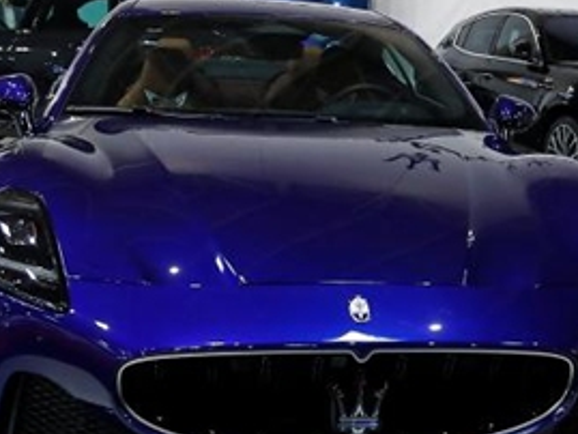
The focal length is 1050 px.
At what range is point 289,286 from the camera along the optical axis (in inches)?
82.6

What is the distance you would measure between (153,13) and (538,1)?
7161mm

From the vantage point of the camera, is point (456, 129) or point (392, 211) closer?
point (392, 211)

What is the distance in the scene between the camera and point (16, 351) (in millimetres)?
2146

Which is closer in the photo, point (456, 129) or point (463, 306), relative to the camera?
point (463, 306)

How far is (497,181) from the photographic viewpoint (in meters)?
2.53

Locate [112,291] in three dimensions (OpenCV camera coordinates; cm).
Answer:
(-34, 14, 211)

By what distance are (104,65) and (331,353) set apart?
4.99 feet

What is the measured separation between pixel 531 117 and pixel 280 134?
908 millimetres

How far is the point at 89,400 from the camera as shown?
2.09 m

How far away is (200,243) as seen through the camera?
2181mm

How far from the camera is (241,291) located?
2087 millimetres

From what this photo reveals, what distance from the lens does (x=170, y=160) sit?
2.51 meters

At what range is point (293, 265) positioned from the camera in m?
2.15

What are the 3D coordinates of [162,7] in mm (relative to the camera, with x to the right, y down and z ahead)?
(-416, -691, 3447)

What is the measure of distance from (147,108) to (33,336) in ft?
3.49

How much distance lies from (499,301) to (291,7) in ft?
5.58

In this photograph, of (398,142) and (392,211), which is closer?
(392,211)

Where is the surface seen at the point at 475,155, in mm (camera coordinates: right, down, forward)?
(488, -160, 2719)

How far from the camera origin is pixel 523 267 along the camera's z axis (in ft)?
7.30

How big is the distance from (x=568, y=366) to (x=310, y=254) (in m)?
0.57
